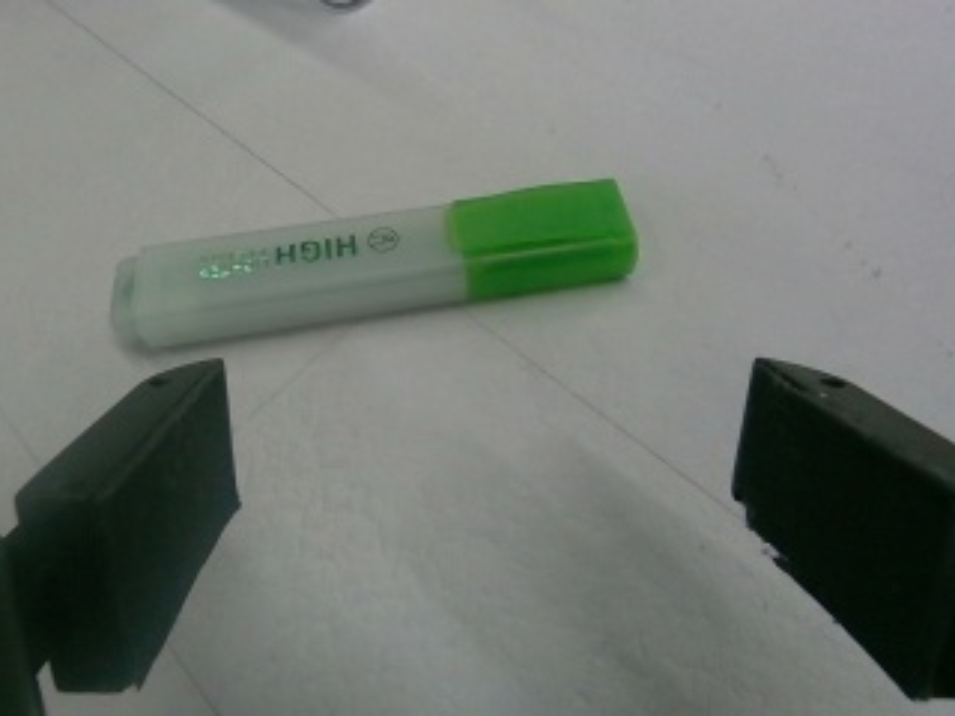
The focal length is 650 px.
The highlighter at x=374, y=269, length end to end (cm)? Just the number. Answer: 12.0
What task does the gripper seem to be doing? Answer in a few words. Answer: Reaching to pick up a highlighter
Hey, how wide's the highlighter at x=374, y=269 (cm)? Just the number. Answer: 2.4
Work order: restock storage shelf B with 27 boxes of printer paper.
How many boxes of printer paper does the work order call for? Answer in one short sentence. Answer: The work order calls for 27 boxes of printer paper.
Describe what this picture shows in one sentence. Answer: A highlighter with a green cap and a pale translucent body lies on a white surface with thin lines, just beyond the two open dark jaws of a gripper.
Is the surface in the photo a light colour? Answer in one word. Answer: Yes
